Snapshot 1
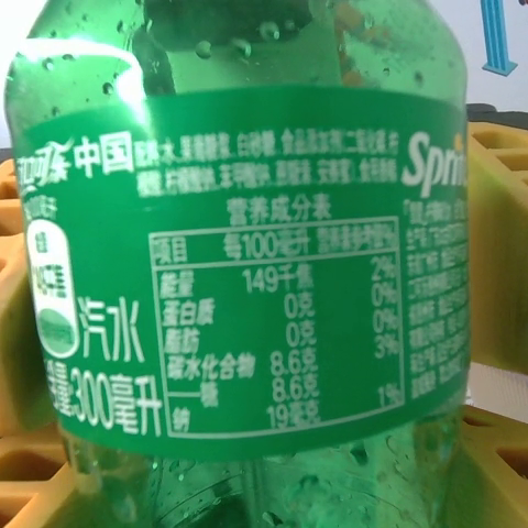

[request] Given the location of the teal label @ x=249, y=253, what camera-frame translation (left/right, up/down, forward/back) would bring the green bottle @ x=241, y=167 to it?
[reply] 0.1 centimetres to the right, 0.9 centimetres down and 0.1 centimetres forward
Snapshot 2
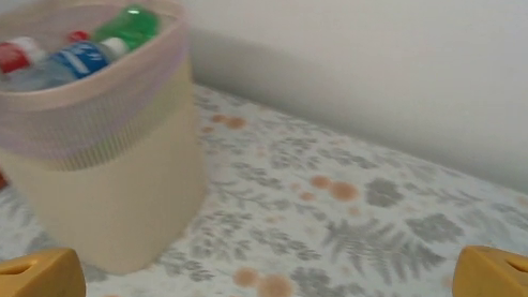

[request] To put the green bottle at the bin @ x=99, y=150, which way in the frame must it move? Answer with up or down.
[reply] down
